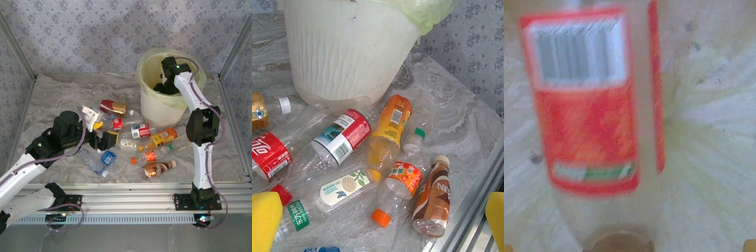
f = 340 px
Distance from camera: which is greater, the blurred red-labelled bottle at [592, 103] or the spot at pixel [729, 214]?
the spot at pixel [729, 214]
distance from camera to the spot at pixel [745, 148] in cm?
19.3 cm
The spot at pixel [683, 60] — depth in cm?
18.2 cm
